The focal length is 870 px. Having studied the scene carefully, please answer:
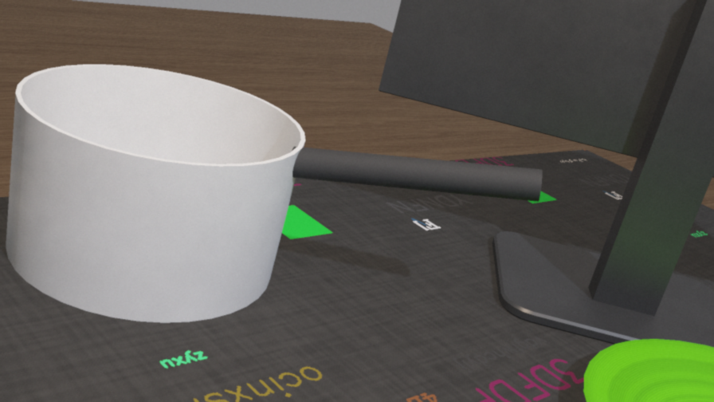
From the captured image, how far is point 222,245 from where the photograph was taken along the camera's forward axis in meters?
0.567

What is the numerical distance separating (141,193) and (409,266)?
0.937 ft

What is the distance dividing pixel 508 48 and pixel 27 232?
39.4 centimetres

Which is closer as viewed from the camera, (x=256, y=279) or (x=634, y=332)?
(x=256, y=279)

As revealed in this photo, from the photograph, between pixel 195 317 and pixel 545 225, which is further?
pixel 545 225

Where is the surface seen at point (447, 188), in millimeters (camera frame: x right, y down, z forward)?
(62, -8, 589)

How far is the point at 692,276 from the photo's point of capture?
2.898 ft

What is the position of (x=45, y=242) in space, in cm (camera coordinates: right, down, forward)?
(-20.1, 2.6, 55.9)

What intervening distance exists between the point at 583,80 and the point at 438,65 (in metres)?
0.119

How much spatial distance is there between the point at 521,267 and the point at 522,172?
0.211 metres

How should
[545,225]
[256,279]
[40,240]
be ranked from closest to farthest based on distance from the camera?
[40,240] → [256,279] → [545,225]

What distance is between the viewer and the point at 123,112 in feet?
2.296

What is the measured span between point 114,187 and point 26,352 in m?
0.109

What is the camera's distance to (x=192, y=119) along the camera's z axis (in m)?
0.714

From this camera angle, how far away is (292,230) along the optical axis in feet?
2.481

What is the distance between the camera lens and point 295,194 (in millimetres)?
835

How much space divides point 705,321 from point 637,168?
0.159m

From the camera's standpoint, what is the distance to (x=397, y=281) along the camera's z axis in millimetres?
713

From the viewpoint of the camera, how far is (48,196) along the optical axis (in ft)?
1.794

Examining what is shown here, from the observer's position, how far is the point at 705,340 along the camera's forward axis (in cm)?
72.3

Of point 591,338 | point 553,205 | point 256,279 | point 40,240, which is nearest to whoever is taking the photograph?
point 40,240

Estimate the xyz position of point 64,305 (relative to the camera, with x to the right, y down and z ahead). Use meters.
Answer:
(-0.191, 0.068, 0.563)
